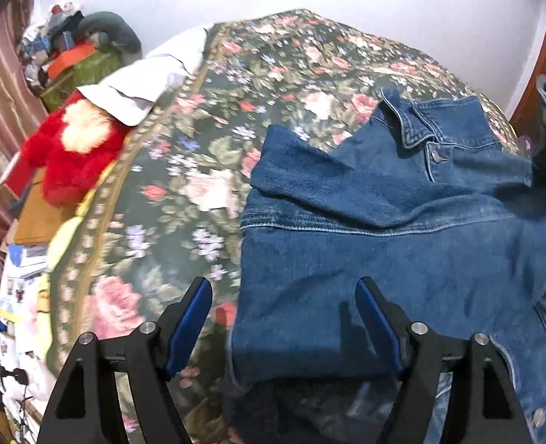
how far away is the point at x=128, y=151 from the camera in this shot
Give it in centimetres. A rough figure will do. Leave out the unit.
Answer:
23
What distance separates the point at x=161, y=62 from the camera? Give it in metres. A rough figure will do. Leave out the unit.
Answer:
0.41
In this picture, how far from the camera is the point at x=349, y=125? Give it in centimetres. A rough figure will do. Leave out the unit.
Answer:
29
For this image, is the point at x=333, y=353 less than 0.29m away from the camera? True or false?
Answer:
true
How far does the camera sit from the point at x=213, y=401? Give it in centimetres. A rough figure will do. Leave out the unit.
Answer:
14
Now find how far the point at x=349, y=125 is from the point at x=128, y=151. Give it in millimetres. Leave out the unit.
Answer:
285
